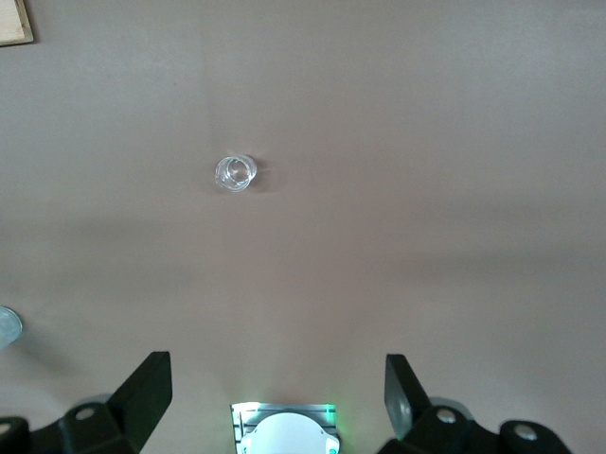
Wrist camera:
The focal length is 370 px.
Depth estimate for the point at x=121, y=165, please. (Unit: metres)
It's about 0.566 metres away.
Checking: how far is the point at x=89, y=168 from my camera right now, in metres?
The depth is 0.571 metres.
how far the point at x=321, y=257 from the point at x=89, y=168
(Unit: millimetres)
It's about 392 millimetres.
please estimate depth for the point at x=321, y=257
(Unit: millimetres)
Looks like 595 millimetres.
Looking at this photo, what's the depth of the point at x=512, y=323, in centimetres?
Maybe 61.4 centimetres.
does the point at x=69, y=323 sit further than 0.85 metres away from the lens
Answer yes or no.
no
